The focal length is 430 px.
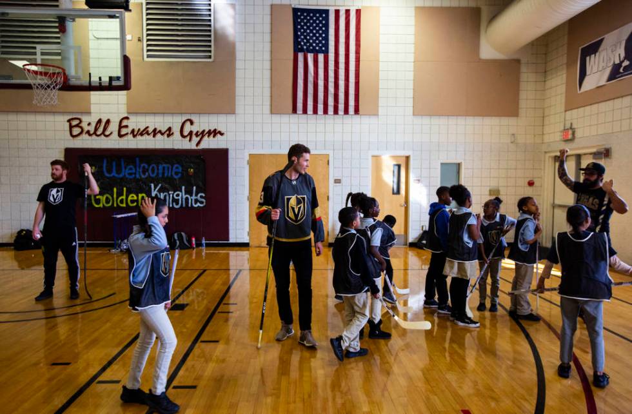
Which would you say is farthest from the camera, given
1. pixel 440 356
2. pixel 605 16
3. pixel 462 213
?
pixel 605 16

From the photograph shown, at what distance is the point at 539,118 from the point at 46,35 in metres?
9.98

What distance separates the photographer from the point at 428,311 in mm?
5043

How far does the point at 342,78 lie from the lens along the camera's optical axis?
973 cm

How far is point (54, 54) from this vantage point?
267 inches

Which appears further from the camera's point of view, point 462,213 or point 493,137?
point 493,137

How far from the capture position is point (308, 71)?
31.8 ft

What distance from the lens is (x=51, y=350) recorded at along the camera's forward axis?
3.85m

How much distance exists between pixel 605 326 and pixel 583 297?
1.92m

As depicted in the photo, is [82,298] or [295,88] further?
[295,88]

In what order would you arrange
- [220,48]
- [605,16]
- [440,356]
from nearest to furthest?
[440,356]
[605,16]
[220,48]

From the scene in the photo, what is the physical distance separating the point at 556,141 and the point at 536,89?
1384mm

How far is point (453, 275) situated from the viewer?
4.43m

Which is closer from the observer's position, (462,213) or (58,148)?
(462,213)

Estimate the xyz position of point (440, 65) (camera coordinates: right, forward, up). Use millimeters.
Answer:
(2802, 9758, 3195)

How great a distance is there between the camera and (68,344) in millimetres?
3984

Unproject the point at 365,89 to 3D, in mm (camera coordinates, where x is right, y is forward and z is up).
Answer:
(1120, 9812, 2671)

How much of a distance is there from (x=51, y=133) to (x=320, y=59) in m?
6.25

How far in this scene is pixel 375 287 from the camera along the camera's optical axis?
11.8ft

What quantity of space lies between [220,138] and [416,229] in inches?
196

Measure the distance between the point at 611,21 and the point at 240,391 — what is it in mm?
8781

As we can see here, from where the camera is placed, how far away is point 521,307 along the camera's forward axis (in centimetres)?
486

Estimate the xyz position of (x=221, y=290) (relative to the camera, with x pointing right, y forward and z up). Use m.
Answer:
(-1.32, 6.05, -1.17)
